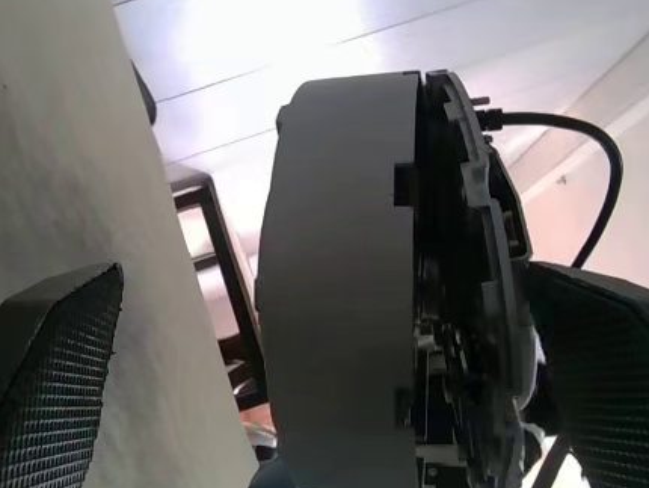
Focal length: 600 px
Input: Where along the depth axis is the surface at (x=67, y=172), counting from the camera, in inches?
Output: about 12.0 in
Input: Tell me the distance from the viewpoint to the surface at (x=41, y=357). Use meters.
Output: about 0.068 m
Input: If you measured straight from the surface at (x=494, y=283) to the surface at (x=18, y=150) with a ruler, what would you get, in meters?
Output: about 0.218 m
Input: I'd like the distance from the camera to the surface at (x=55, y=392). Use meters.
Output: about 0.073 m
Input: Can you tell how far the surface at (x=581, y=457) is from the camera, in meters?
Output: about 0.094 m
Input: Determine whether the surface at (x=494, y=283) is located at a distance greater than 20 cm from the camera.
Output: nope
